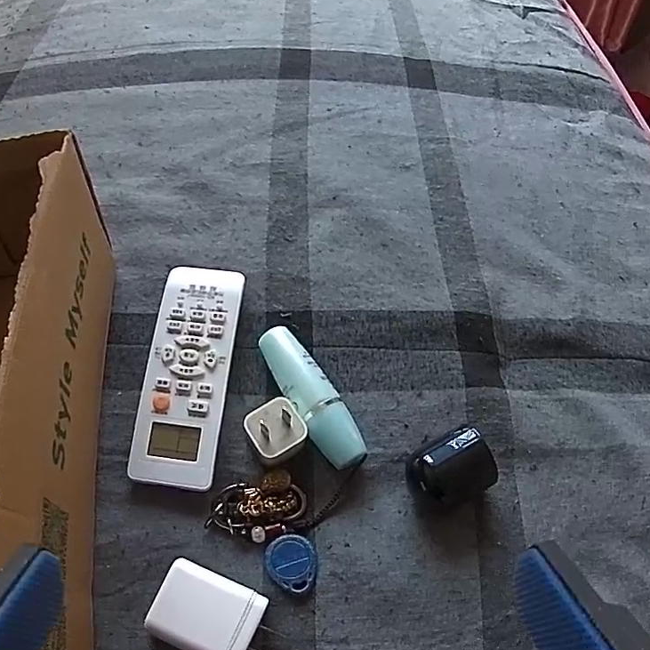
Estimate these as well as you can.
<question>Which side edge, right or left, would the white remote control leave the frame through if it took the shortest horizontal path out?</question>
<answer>left</answer>
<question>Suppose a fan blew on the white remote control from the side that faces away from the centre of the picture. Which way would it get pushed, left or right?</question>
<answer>right</answer>
